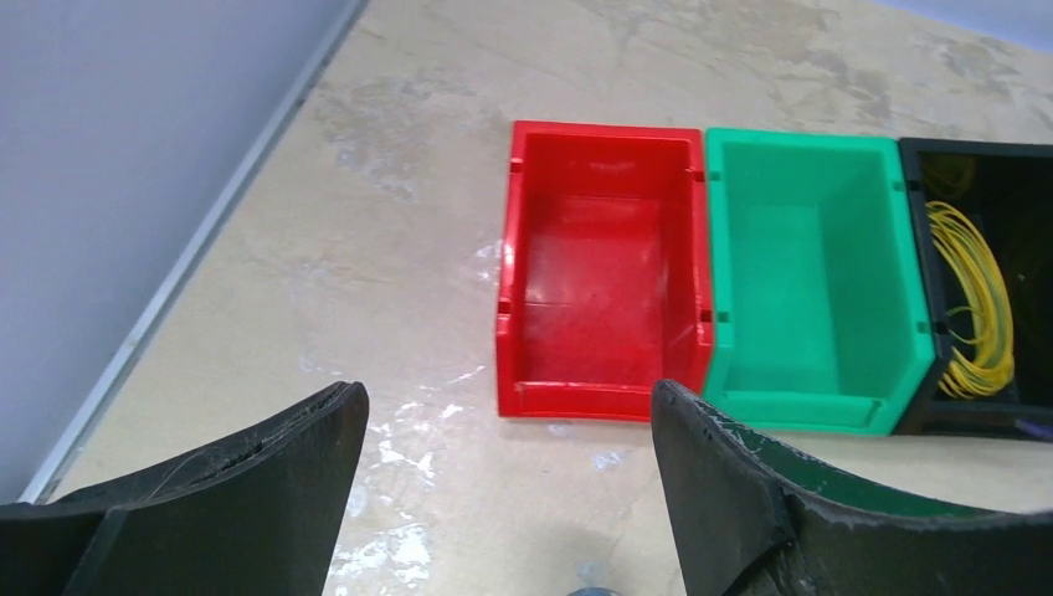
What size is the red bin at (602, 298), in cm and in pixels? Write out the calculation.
Physical size ≈ 18.1 cm
Opposite edges: (601, 419), (610, 126)
Size in the image = √((610 − 601)² + (419 − 126)²) = 293 px
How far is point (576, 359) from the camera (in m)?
0.369
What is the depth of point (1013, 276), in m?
0.369
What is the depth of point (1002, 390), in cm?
35.5
